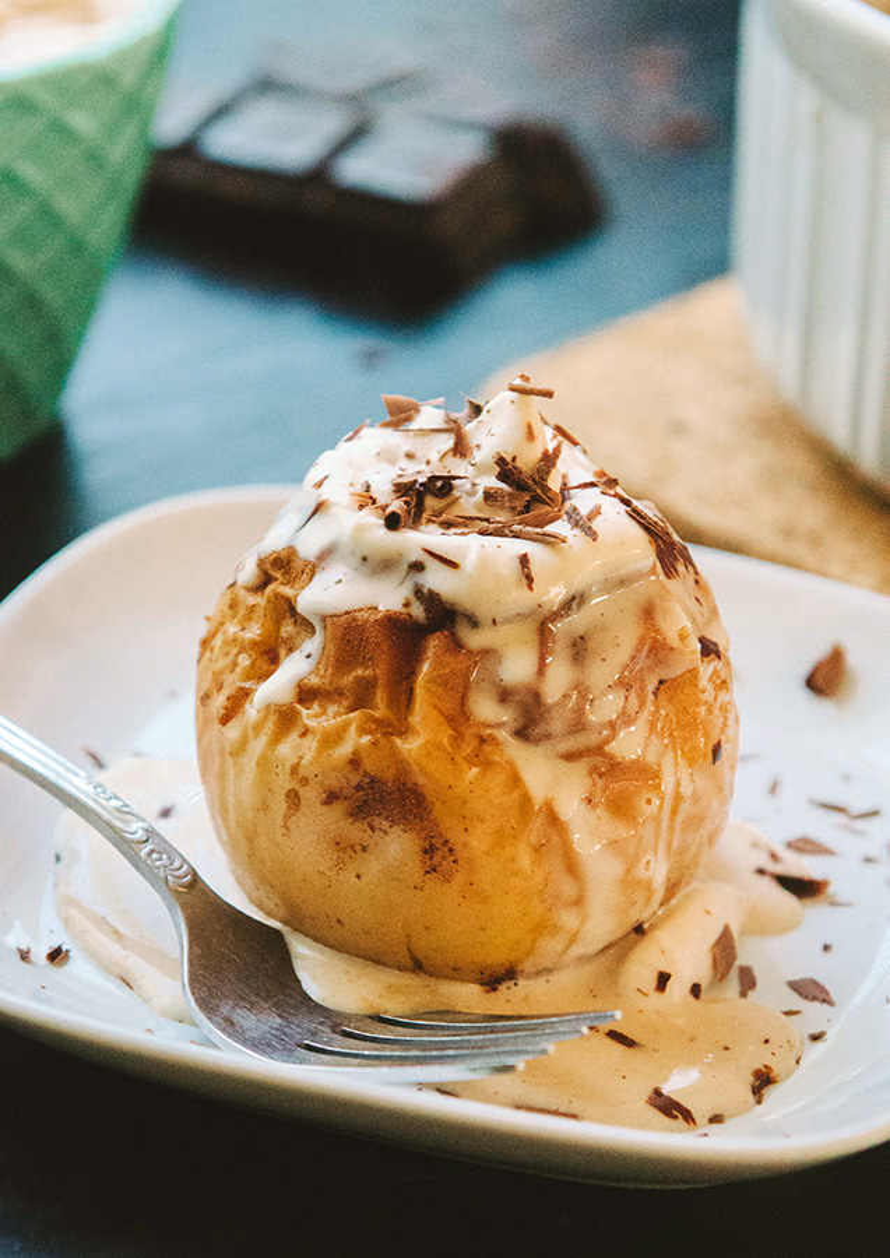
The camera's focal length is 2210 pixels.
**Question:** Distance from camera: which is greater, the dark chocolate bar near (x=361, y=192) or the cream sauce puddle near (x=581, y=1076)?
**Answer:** The dark chocolate bar

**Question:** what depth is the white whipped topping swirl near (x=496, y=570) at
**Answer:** Approx. 11.2 inches

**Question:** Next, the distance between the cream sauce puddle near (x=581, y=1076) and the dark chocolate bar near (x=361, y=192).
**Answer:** Approx. 11.2 inches

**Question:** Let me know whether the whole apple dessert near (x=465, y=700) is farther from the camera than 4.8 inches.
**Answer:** Yes

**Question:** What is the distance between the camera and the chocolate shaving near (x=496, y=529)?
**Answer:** Approx. 11.4 inches

